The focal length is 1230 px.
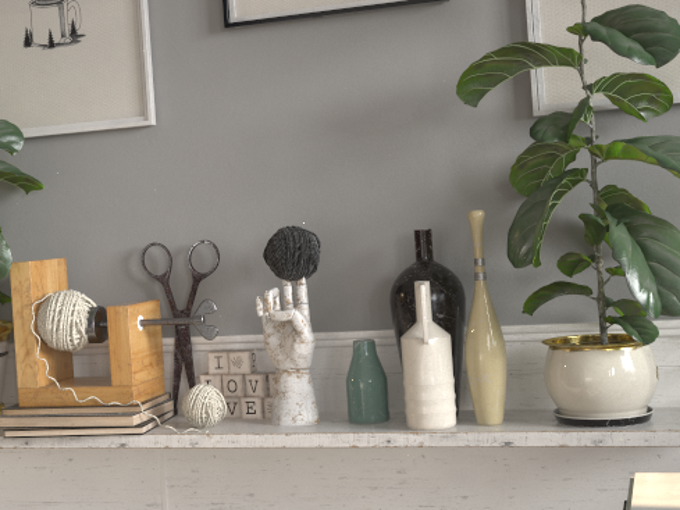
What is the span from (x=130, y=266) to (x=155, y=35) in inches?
24.4

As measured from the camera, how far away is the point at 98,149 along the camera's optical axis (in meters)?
3.29

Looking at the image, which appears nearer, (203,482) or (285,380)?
(285,380)

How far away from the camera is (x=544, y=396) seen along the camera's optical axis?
3.02 metres

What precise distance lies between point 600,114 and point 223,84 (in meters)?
0.95

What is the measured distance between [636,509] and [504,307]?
5.01 ft

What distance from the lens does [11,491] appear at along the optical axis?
3.40 metres

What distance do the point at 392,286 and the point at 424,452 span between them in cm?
45

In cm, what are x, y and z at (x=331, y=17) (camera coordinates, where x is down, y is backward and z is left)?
(-60, -311, 2)

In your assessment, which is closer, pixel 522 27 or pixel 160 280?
pixel 522 27

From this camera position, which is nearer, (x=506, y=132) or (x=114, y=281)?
(x=506, y=132)

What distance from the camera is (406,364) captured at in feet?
9.22

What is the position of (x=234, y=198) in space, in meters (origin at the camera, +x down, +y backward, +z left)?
(-0.15, -3.20, 0.28)

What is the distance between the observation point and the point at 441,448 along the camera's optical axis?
3.09m

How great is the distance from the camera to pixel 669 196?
9.62 ft

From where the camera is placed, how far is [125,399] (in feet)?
9.89

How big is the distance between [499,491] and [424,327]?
0.54 metres

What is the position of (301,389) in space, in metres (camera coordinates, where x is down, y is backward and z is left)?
(0.32, -2.98, 0.10)

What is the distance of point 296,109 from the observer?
3144 mm

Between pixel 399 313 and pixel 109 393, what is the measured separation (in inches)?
29.5

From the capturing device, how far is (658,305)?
8.45 ft
